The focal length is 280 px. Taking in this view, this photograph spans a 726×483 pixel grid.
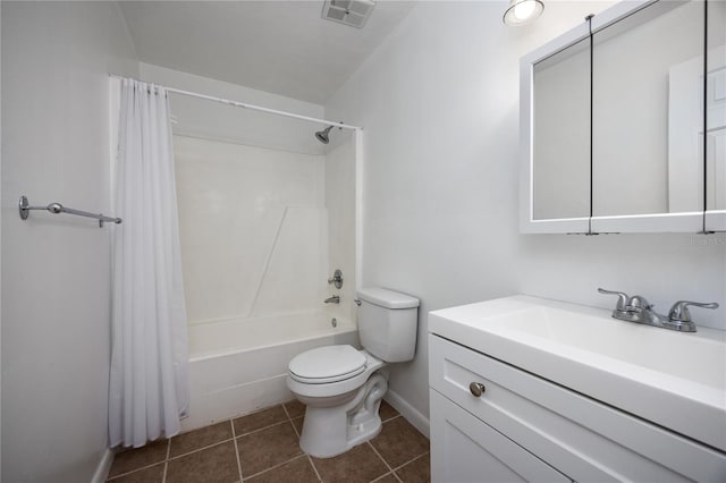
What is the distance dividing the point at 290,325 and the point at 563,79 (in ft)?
8.31

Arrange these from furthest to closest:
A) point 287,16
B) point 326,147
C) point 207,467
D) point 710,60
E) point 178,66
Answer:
1. point 326,147
2. point 178,66
3. point 287,16
4. point 207,467
5. point 710,60

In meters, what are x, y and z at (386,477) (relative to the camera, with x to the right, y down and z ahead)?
(0.11, 1.09, 1.29)

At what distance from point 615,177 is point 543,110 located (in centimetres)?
34

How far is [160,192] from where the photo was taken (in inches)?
60.4

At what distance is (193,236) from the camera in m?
2.38

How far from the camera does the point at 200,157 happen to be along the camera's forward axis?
2404 millimetres

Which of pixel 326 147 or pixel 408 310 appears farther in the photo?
pixel 326 147

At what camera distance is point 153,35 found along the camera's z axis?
188cm

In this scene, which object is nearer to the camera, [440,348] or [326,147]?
[440,348]

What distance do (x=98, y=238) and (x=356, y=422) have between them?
1.61 meters

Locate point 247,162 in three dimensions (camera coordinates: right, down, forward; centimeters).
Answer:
(-106, -72, 258)

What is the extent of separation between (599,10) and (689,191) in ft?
2.11

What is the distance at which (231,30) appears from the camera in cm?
183

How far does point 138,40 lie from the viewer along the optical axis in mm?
1923

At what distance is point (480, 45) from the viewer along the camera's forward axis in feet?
4.20

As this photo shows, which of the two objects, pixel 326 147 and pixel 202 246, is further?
pixel 326 147

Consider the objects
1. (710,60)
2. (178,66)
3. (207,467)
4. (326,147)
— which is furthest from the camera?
(326,147)

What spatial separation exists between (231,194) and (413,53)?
1.84 meters

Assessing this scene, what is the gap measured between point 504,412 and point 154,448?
5.90 feet

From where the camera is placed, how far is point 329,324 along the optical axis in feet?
8.39

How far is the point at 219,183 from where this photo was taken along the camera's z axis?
2.47m

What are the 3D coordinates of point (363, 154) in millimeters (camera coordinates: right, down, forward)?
(4, -674, 2180)
